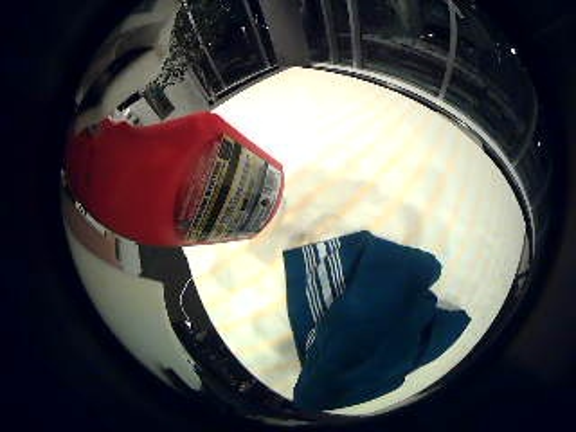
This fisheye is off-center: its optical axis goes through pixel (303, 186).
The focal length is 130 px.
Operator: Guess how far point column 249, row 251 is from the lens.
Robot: 248 millimetres
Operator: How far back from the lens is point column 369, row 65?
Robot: 1599 millimetres
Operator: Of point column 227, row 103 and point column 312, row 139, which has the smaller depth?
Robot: point column 312, row 139
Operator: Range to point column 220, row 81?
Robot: 2243 millimetres
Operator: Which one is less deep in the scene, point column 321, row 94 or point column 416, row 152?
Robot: point column 416, row 152
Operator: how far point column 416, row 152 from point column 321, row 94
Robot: 439 millimetres
